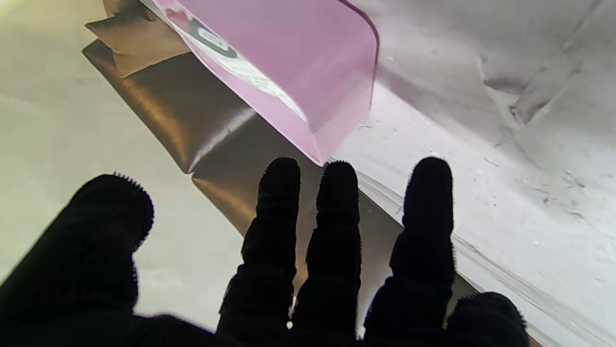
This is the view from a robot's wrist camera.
Which has the larger depth value, the surface at 213,256 or the surface at 507,105? Answer: the surface at 213,256
Work out how far the pink wall at 295,47 is from the camera's viewpoint. Report lengths in m. Answer: 0.156 m
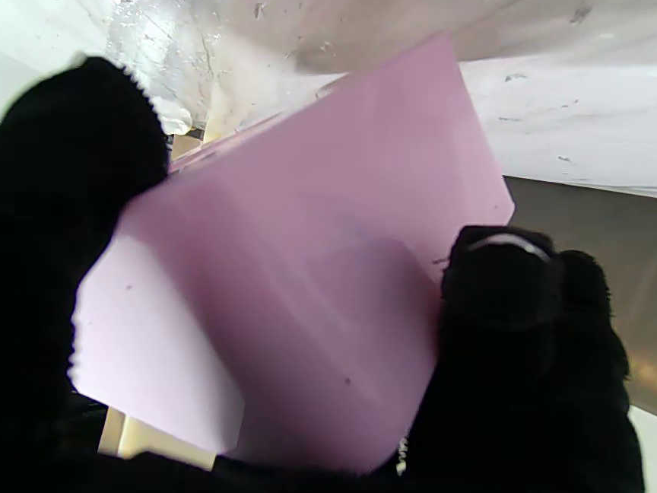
Which has the larger depth value, the surface at 565,183 or the surface at 573,112? Answer: the surface at 565,183
Work out how far the surface at 651,347 is from the camera's viewpoint. Report lengths in m. Answer: 0.347 m
